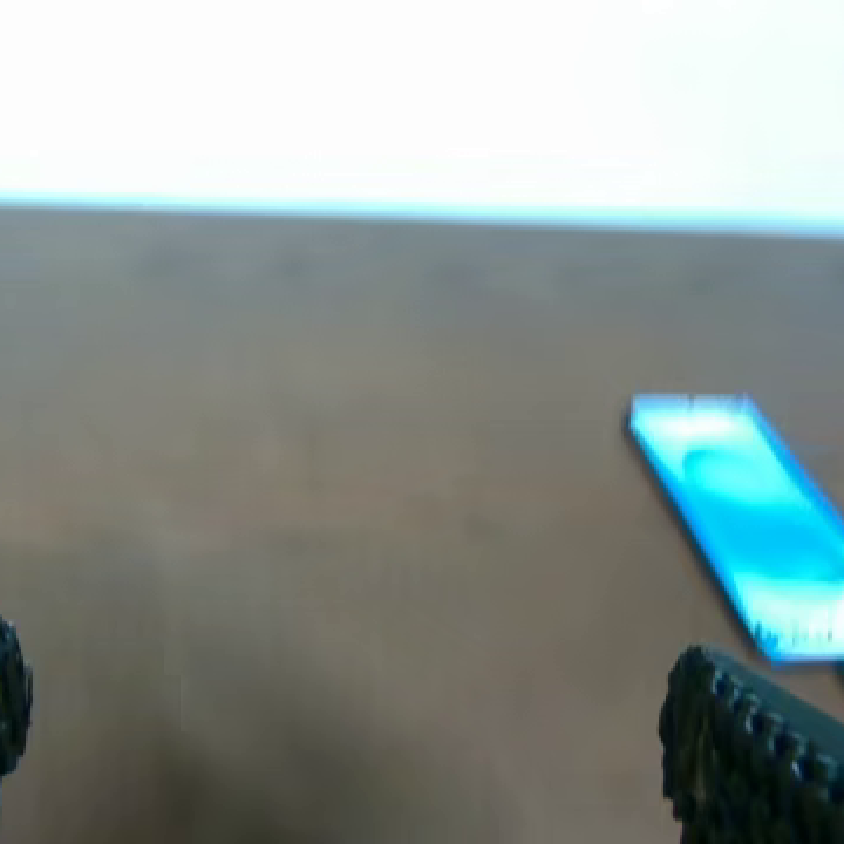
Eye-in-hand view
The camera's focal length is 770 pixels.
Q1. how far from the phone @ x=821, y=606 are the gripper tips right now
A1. 29.4 centimetres

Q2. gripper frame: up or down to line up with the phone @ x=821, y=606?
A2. down

